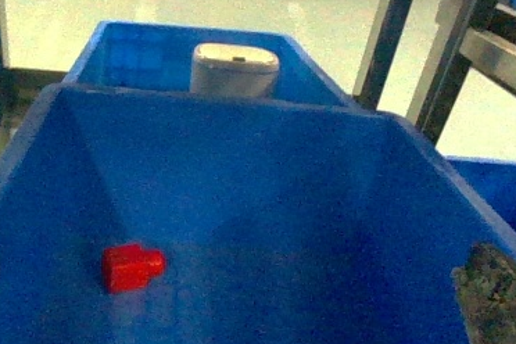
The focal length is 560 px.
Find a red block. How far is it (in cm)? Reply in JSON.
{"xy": [129, 264], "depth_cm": 52.0}
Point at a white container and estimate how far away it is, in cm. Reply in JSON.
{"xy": [228, 70], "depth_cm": 83.0}
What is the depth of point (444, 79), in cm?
88.4
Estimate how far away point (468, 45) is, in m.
0.849
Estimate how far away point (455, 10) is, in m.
0.862
